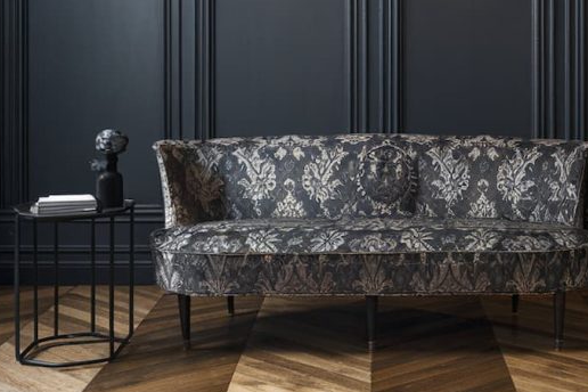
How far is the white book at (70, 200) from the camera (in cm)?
364.3
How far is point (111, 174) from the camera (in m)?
3.758
